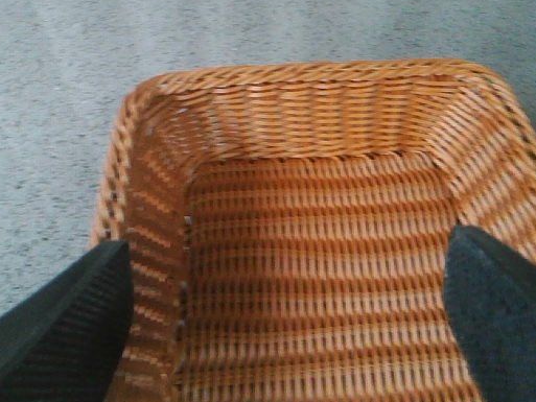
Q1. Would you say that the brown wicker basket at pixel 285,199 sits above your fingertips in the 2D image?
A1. Yes.

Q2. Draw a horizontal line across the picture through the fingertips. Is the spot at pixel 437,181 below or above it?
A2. Above.

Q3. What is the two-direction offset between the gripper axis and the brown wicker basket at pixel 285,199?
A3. Left 0.007 meters, down 0.081 meters.

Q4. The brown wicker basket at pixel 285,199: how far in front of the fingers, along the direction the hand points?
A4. Roughly 0.197 meters.

